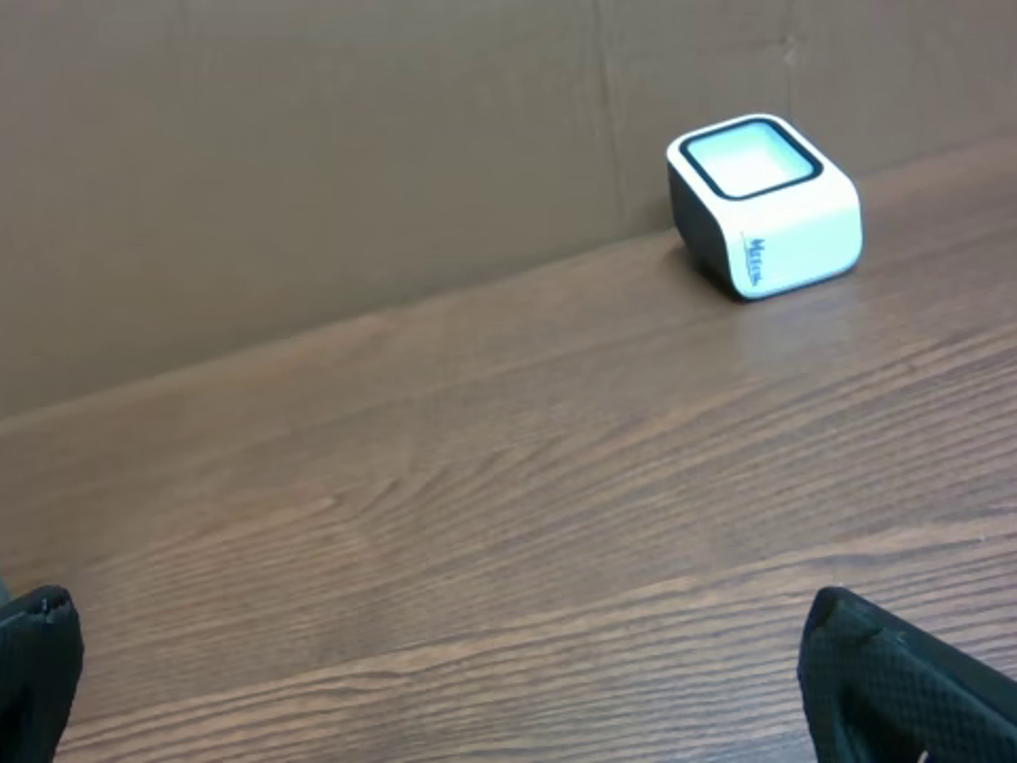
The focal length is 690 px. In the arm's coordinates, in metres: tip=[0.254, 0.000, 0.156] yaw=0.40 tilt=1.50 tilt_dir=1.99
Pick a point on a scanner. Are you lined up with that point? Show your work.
Scanner: pixel (763, 204)
Spot straight below the gripper: below the image
Error right in the image ≈ 0.200 m
Error up in the image ≈ 0.381 m
Image right, in the arm's axes = (cos(yaw), sin(yaw)) = (cos(0.40), sin(0.40)) = (0.921, 0.389)
Image up, in the arm's axes = (-sin(yaw), cos(yaw)) = (-0.389, 0.921)
Move = error right × image right + error up × image up = 0.200 × (0.921, 0.389) + 0.381 × (-0.389, 0.921) = (0.036, 0.429) m
New position = tip + move = (0.254, 0.000) + (0.036, 0.429) = (0.290, 0.429) m
Length of the move = √(0.036² + 0.429²) = 0.431 m
Lined up (within 0.02 m)? 0.431 ≥ 0.02, so no
